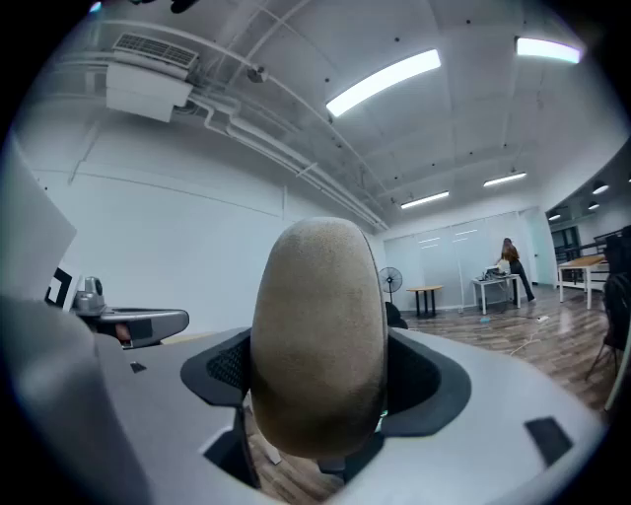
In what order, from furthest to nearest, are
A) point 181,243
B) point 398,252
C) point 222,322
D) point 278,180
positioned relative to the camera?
point 398,252
point 278,180
point 222,322
point 181,243

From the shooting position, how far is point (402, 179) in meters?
3.86

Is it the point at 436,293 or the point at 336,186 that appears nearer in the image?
the point at 336,186

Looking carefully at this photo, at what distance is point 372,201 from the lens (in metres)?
4.42

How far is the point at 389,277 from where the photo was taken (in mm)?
4594

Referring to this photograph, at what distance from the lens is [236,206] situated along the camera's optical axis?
5.999ft

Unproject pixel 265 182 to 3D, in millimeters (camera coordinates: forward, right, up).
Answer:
(2266, -862, 1149)

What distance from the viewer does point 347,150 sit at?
10.125ft

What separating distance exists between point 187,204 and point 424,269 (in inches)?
217.95

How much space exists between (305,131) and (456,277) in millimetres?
5227

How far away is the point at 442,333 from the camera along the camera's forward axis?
2236mm

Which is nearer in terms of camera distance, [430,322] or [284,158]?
[284,158]

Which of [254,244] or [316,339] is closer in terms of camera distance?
[316,339]

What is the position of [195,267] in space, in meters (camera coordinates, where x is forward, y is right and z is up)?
(1.343, -1.309, -0.160)

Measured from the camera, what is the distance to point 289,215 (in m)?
2.50

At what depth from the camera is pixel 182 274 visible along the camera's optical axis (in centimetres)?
122.9

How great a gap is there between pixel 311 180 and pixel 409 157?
2.76 m

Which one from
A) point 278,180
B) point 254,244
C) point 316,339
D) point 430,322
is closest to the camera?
point 316,339

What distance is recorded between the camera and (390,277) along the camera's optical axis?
4.57m

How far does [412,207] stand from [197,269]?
18.472 feet

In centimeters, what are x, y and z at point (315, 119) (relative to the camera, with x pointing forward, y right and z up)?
(212.5, -5.6, 233.0)

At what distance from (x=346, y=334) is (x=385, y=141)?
397.0cm

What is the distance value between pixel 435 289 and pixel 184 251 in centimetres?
528.7
